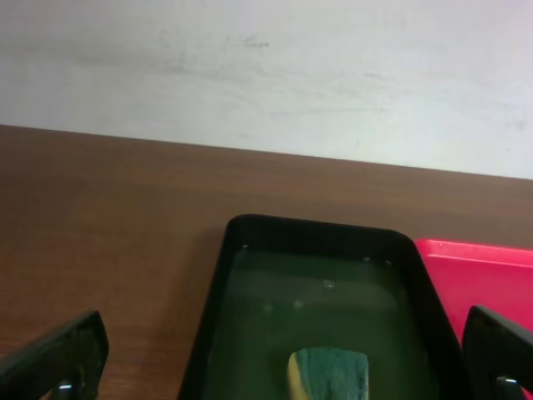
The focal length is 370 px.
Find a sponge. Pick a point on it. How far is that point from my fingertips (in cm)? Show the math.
Where the fingertips would meet: pixel (284, 328), depth ~ 9.5 cm
Sponge: pixel (327, 371), depth ~ 23.9 cm
Ahead = object depth - fingertip depth = 23.9 - 9.5 = 14.4 cm
Right of the fingertips ~ 2.7 cm
Down from the fingertips ~ 8.0 cm
Straight-line distance = sqrt(ahead**2 + right**2 + down**2) = sqrt(14.4**2 + 2.7**2 + 8.0**2) = 16.7 cm
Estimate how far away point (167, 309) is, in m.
0.31
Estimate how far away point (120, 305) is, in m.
0.30
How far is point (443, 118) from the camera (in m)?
0.60
